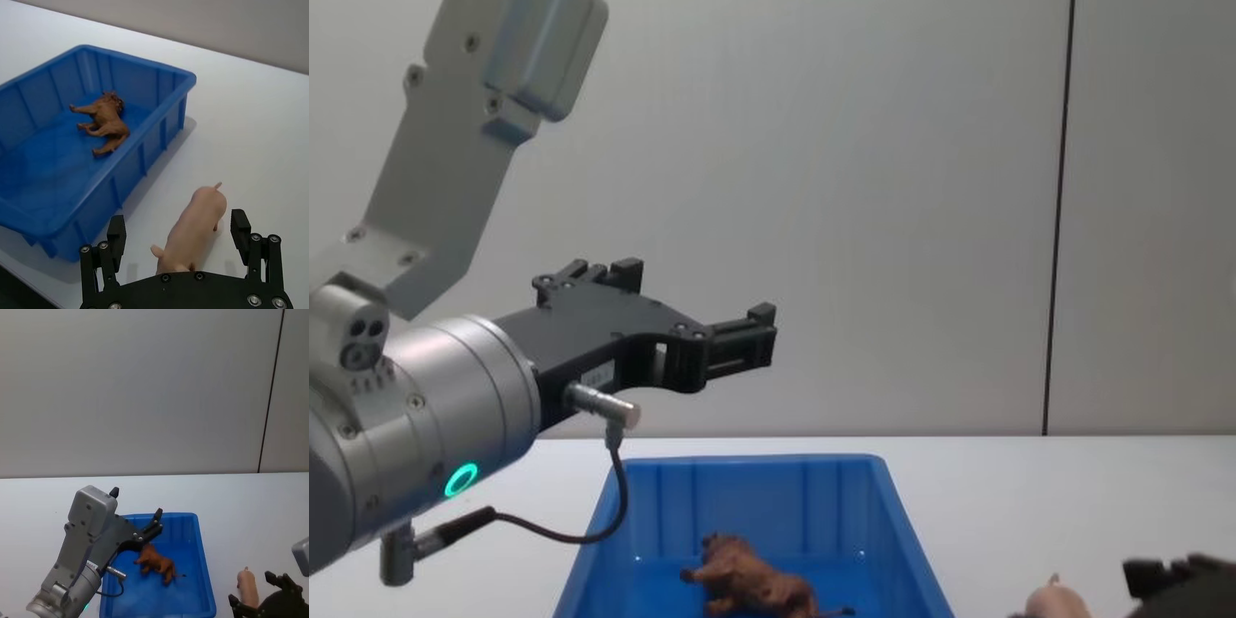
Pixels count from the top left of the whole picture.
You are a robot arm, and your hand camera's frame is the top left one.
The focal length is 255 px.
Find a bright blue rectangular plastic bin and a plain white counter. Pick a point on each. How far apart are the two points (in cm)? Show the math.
Bright blue rectangular plastic bin: at (140, 62), depth ≈ 32.4 cm
Plain white counter: at (288, 128), depth ≈ 35.2 cm
Difference in the image plane ≈ 21.9 cm
Depth difference = 35.2 - 32.4 = 2.8 cm
Distance = √(difference in the image plane² + depth difference²) = √(21.9² + 2.8²) = 22.1 cm
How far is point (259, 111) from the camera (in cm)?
38.0
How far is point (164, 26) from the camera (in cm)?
54.6
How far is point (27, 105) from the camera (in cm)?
30.1
